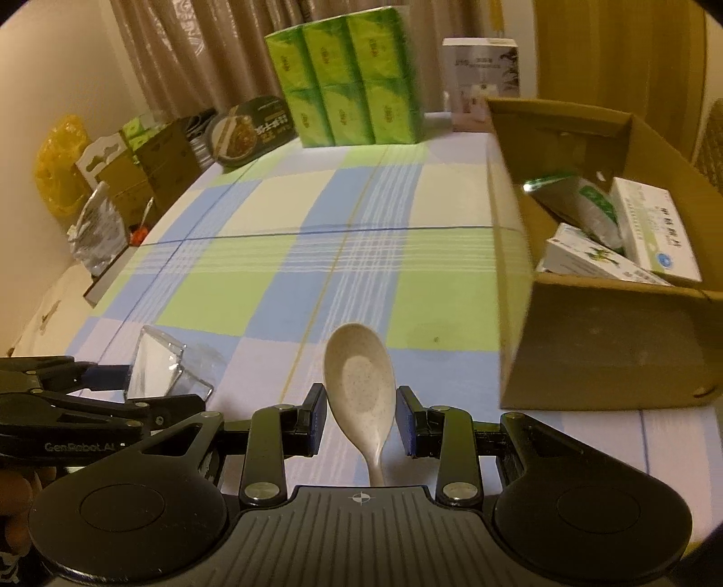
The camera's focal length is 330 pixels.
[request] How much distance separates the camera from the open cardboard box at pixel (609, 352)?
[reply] 0.150 m.
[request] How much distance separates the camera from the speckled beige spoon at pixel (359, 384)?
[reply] 0.141 m.
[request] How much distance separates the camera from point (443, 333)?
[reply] 0.282 m.
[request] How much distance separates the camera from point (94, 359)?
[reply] 0.347 m.
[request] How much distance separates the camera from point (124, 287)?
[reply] 0.445 m.
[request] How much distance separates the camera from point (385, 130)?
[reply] 0.546 m.
